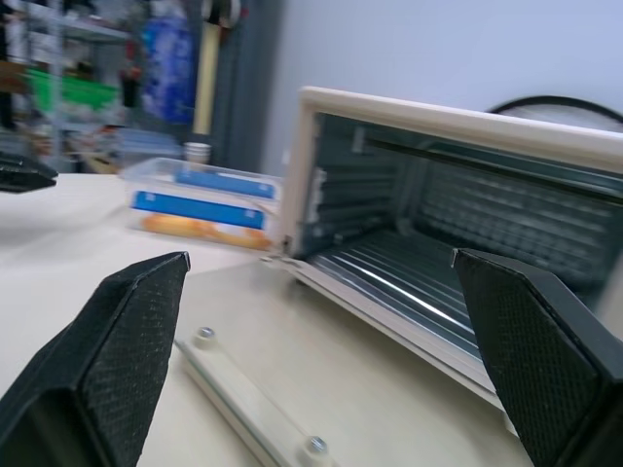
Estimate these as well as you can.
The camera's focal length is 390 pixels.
Taking depth into account, what's the distance between the spot at (347,377) and the spot at (162,307), in cm?
20.6
is the camera less than 20 centimeters away from the oven at pixel (438,223)
Reply YES or NO.
NO
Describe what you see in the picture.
A toaster oven with its door folded down sits on a white table between two dark gripper fingers, with a clear plastic container beside it and cluttered shelves blurred in the background.
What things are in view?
Toaster oven, door handle, plastic container, white table, shelves, gripper fingers
Is the spot at (358,209) less than 60 centimeters out from the lens? Reply YES or NO.
YES
what depth is the spot at (201,441) at
(Unit: cm)
20.5
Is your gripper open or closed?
My gripper is open.
